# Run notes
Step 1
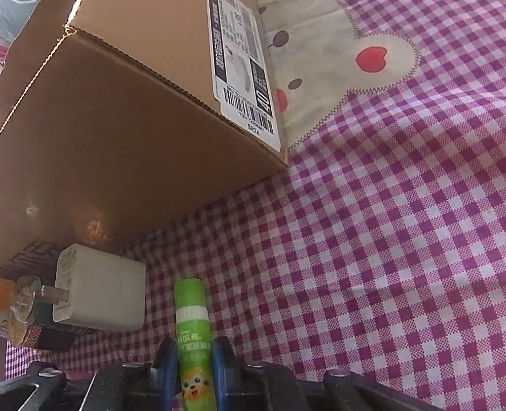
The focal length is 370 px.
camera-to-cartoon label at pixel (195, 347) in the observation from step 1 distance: 13.2 cm.
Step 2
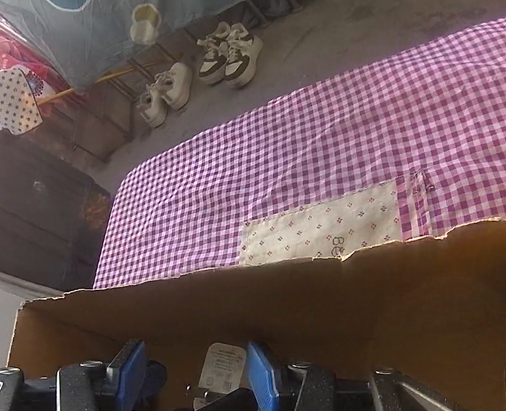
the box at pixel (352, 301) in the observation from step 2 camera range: 14.3 cm.
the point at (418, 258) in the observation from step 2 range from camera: 11.1 cm.
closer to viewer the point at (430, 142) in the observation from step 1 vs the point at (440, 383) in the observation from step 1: The point at (440, 383) in the observation from step 1.
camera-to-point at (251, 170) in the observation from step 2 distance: 32.8 cm.
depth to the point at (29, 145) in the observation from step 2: 103.7 cm.
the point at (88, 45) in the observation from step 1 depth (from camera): 9.7 cm.
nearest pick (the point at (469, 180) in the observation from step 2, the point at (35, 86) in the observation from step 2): The point at (469, 180) in the observation from step 2.
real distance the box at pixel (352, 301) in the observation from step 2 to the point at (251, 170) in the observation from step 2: 20.1 cm.
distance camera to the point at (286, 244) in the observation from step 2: 27.1 cm.
